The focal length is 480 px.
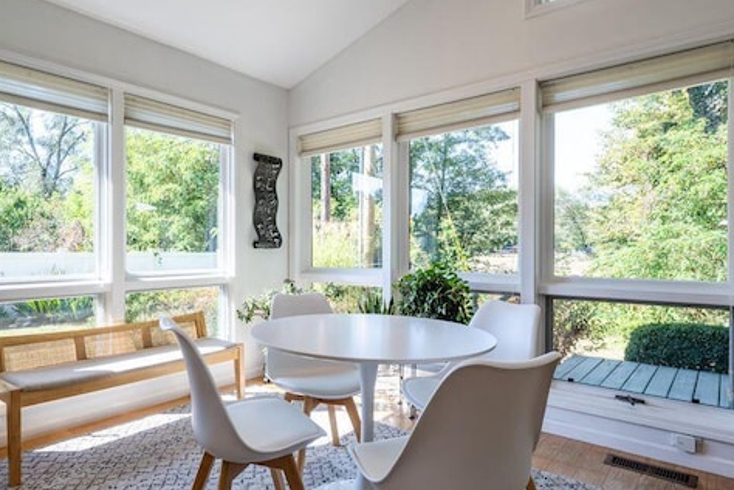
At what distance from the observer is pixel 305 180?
4.29 meters

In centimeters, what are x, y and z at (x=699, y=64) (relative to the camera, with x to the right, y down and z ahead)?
(168, -92, 263)

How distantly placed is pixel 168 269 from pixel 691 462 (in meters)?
3.31

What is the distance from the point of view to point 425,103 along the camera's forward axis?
3460mm

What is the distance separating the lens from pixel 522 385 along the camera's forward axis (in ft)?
4.05

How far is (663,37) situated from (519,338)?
1742 mm

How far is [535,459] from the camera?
2664 mm

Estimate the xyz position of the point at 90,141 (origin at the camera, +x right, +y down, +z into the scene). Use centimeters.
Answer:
(-180, -67, 292)

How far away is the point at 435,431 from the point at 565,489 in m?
1.48

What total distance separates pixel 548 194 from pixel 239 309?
95.1 inches

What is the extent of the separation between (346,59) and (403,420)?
2.78 meters

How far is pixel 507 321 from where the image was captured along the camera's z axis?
2.46m

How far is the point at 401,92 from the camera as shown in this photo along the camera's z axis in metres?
3.58

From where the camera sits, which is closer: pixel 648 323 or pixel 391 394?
pixel 648 323

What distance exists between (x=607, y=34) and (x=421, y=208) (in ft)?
5.04

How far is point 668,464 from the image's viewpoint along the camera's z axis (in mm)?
2645

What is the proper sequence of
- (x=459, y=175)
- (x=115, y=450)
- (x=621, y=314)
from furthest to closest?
1. (x=459, y=175)
2. (x=621, y=314)
3. (x=115, y=450)

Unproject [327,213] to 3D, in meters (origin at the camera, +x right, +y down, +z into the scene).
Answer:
(-0.36, -0.28, 4.17)

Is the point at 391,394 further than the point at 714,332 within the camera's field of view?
Yes

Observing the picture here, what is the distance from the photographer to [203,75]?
354 centimetres

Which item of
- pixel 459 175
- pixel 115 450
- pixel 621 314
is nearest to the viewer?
pixel 115 450

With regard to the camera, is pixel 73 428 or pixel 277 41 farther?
pixel 277 41

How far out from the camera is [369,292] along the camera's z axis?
391cm
